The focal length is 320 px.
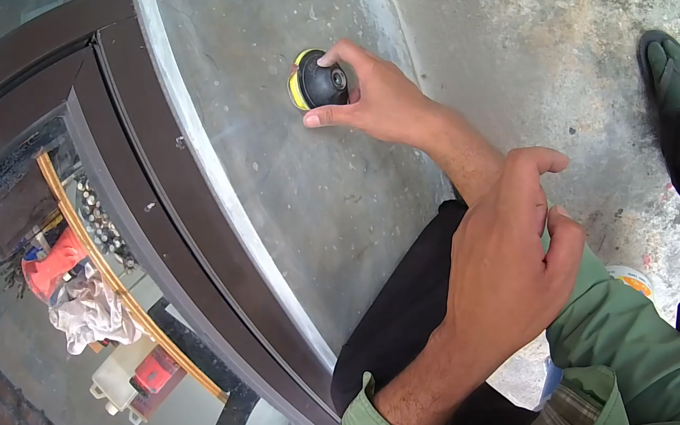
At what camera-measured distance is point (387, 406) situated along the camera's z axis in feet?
0.726

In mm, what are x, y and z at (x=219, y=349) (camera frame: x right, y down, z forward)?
(-137, 147, 314)

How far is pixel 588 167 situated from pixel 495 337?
50.7 cm

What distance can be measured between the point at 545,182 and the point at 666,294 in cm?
47.0

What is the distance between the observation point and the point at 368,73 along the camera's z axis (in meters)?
0.295

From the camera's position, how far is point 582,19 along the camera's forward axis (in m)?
0.335

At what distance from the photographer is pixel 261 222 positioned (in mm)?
300

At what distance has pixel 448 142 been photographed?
0.276 m

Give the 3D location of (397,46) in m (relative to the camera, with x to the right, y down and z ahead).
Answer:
(0.095, -0.302, 0.519)

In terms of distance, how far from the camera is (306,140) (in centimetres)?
35.0

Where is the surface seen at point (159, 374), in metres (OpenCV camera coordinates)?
(-0.365, 0.303, 0.494)

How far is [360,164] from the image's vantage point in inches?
17.13

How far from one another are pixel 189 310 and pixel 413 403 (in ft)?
0.736

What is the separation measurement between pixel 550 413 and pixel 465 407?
0.253 meters

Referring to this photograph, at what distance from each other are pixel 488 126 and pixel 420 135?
352mm

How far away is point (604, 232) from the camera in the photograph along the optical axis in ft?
1.662

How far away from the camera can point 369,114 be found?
0.308 metres
